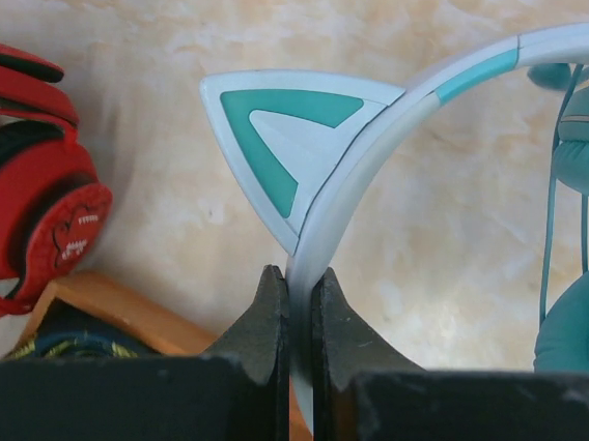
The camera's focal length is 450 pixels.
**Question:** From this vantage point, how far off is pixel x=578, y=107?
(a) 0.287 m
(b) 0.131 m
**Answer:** b

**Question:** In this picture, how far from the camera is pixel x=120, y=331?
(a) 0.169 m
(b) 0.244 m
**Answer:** b

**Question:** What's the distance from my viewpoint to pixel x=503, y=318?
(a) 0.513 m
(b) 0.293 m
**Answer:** b

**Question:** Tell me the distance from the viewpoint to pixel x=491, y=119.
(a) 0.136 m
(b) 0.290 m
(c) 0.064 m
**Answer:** b

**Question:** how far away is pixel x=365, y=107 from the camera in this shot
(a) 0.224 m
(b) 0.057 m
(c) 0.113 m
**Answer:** c

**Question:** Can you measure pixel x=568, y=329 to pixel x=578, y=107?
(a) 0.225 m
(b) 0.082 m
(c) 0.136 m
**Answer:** b

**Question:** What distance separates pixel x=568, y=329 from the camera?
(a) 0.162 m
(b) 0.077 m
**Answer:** a

